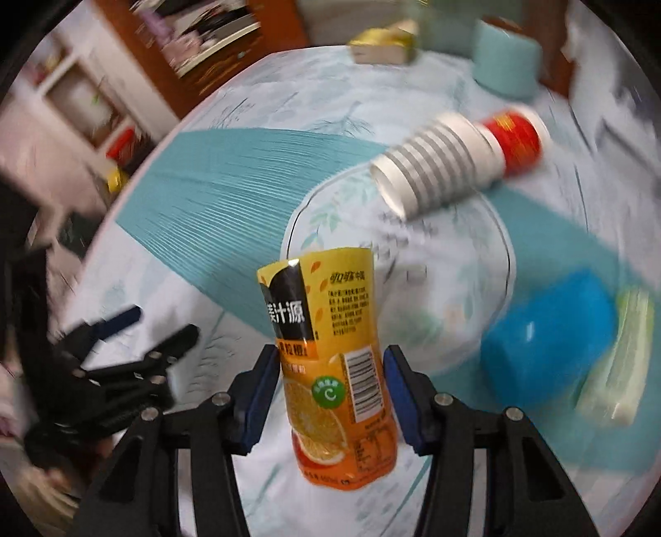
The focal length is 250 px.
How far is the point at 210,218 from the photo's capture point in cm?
26.2

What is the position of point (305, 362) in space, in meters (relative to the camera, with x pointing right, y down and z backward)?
(-0.011, 0.032, -0.101)

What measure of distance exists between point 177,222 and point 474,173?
33.4 centimetres

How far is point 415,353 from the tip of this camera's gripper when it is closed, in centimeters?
7.4

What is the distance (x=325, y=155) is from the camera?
25.6 centimetres

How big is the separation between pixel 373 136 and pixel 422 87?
6.21 inches

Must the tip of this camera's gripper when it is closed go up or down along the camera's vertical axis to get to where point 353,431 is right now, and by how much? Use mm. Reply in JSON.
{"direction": "down", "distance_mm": 27}

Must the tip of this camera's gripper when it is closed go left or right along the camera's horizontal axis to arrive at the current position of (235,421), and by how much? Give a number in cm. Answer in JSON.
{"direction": "left", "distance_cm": 3.2}

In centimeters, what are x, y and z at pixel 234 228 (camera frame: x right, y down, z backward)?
(-10.2, -5.9, -24.8)

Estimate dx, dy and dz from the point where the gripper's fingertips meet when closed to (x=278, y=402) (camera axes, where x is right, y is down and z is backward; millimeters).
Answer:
(-43, 56, -51)

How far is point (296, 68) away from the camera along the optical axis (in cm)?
38.0

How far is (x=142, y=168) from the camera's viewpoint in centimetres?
38.3

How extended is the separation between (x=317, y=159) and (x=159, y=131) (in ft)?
5.288

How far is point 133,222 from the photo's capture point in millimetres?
315

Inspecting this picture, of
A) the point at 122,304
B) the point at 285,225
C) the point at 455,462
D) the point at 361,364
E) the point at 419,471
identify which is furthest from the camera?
the point at 122,304

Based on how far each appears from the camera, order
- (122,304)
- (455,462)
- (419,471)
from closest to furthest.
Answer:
(455,462), (419,471), (122,304)

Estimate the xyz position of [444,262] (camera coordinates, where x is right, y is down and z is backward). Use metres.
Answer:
(0.090, -0.018, -0.188)

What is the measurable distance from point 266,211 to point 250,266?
0.061 m

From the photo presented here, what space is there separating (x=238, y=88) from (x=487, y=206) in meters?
0.541

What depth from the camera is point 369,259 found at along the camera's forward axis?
0.114 metres

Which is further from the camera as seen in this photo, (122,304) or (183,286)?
(122,304)

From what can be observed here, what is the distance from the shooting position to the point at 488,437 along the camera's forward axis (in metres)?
0.060

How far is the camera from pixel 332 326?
102mm

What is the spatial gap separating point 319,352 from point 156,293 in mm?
250

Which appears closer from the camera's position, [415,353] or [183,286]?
[415,353]

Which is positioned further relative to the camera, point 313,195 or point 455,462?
point 313,195

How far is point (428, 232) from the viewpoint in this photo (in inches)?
7.85
